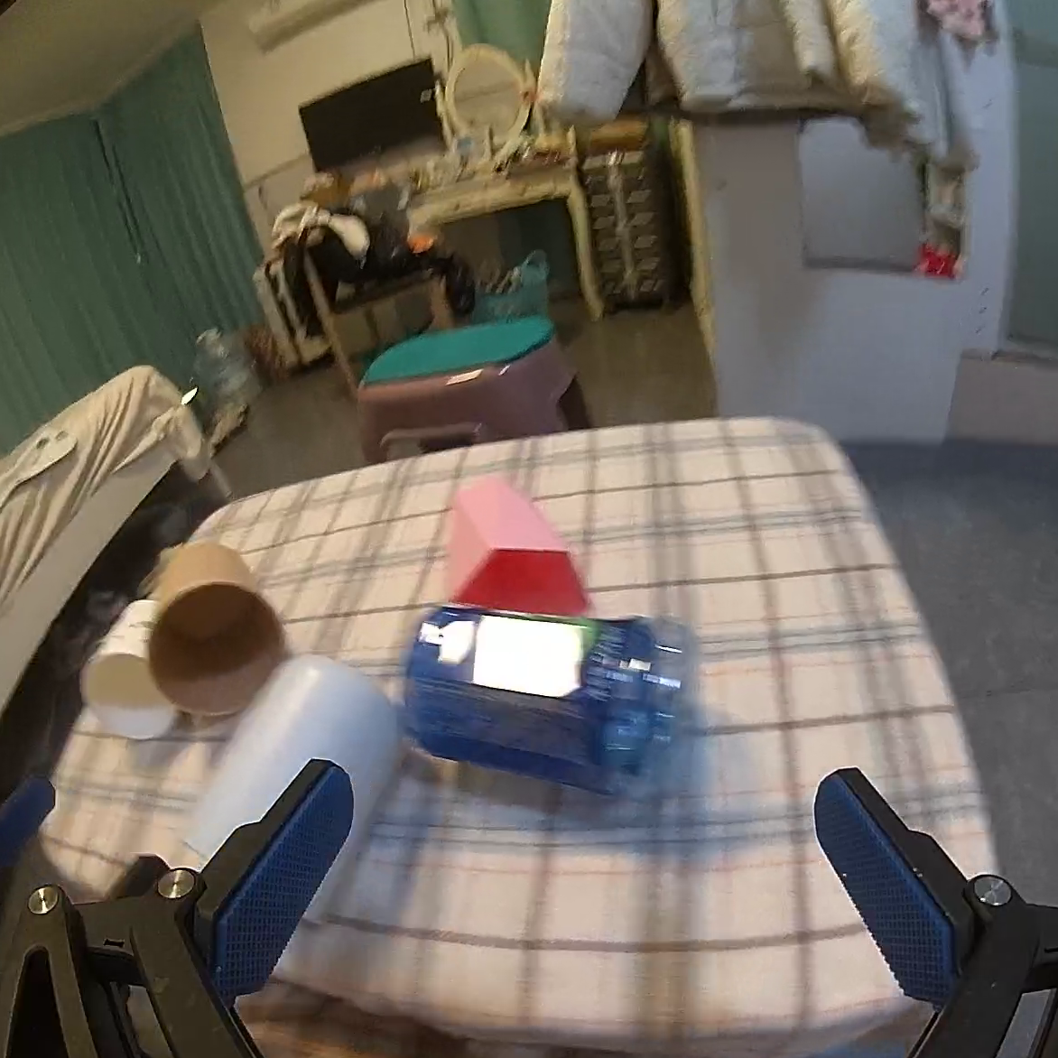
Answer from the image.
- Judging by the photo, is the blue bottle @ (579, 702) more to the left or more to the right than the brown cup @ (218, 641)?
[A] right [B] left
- [A] right
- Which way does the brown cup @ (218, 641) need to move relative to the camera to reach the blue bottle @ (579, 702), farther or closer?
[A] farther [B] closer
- [B] closer
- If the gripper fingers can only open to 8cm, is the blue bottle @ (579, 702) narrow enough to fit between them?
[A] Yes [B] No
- [A] Yes
